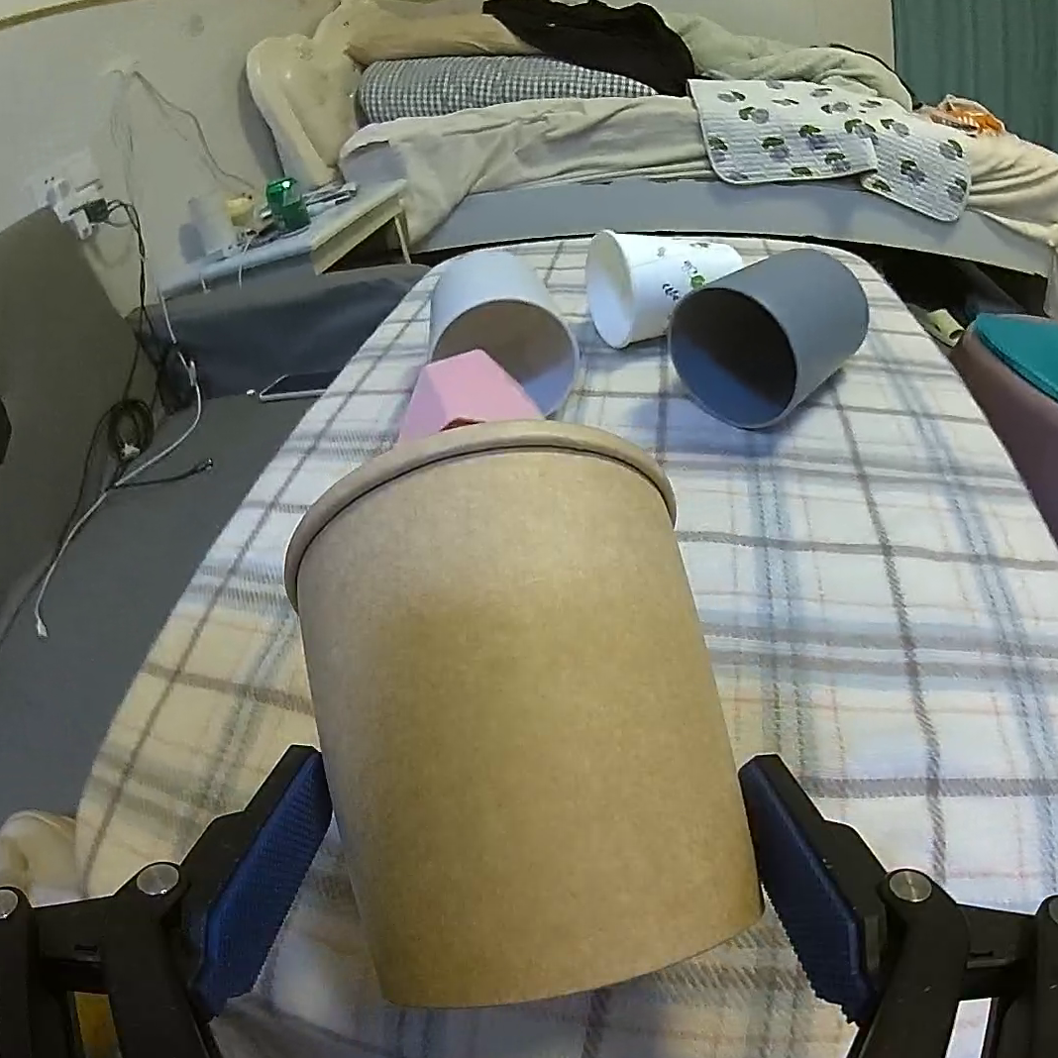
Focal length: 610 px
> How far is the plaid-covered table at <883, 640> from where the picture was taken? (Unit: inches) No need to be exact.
7 in.
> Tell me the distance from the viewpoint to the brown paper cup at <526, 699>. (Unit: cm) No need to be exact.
9 cm.
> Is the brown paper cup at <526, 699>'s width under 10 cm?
Yes.
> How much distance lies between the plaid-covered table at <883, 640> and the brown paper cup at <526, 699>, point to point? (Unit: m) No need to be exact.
0.16 m.
